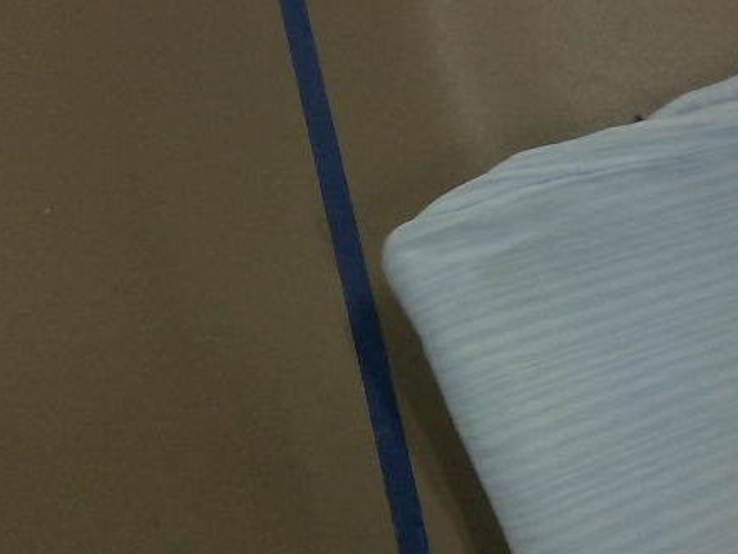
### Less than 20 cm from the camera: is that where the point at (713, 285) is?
No.

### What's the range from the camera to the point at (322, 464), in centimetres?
The point at (322, 464) sits 26.0 cm from the camera.

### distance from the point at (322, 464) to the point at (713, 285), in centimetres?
The distance of the point at (322, 464) from the point at (713, 285) is about 15.6 cm.

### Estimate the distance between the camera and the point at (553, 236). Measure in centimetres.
The distance from the camera to the point at (553, 236) is 27.4 cm.

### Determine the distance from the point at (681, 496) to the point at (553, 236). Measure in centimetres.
The point at (681, 496) and the point at (553, 236) sit about 9.9 cm from each other.

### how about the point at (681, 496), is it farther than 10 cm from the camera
Yes.

